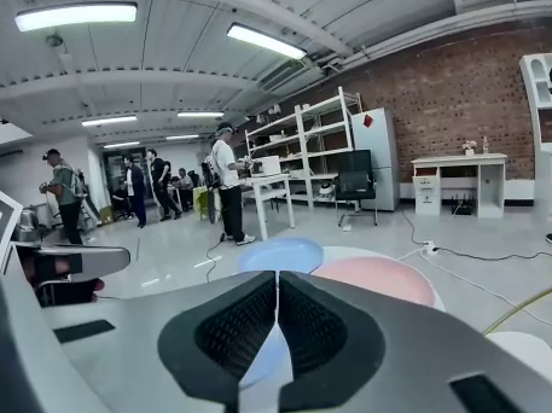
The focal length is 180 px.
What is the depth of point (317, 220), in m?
2.654
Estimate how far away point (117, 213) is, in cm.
457.8
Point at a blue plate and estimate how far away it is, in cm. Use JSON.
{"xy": [282, 254], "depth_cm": 52.0}
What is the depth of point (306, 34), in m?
2.103
